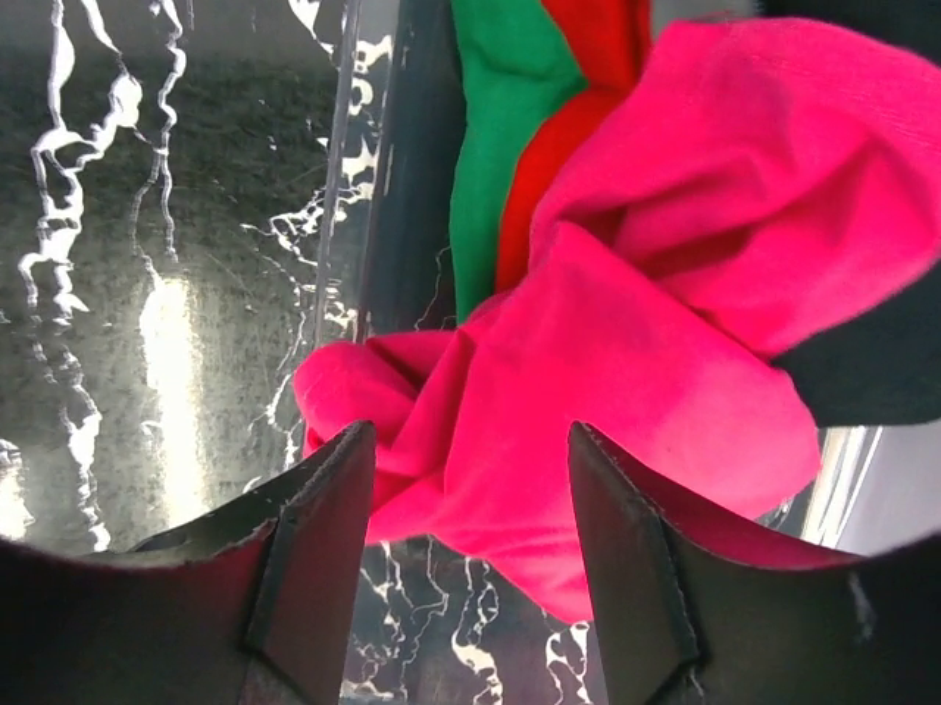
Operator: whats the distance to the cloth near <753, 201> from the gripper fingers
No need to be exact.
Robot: I estimate 9 cm.
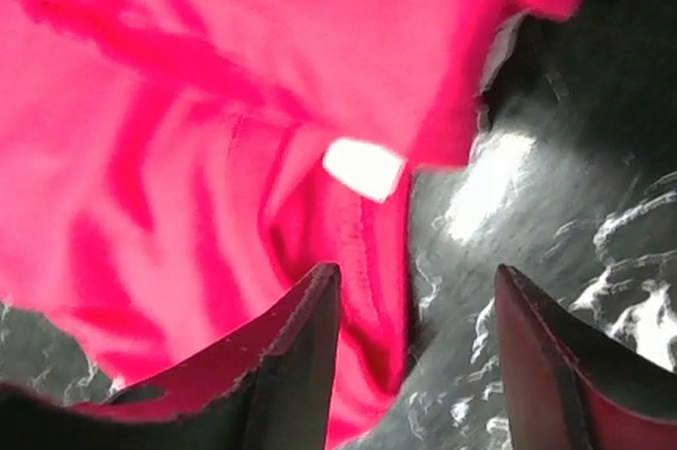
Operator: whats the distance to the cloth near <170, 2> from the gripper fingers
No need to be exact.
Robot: I estimate 12 cm.
